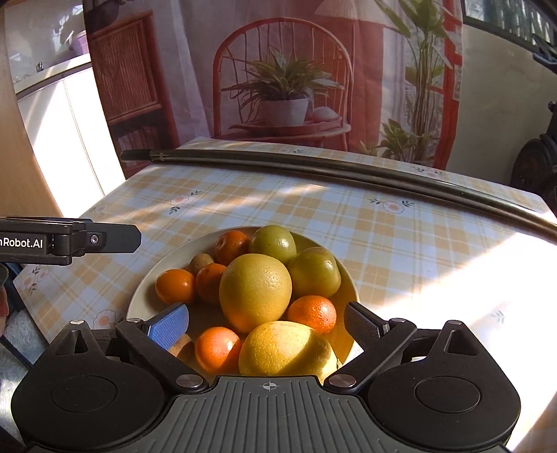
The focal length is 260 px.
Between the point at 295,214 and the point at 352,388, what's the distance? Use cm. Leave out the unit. 29.2
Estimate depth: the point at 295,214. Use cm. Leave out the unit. 33.6
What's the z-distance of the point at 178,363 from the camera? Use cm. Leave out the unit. 6.5
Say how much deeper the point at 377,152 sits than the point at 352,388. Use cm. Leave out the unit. 76.1
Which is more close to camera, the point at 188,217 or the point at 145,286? point at 145,286
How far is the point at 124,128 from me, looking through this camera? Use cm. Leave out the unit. 61.5
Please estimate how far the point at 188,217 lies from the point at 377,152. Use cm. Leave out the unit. 73.3
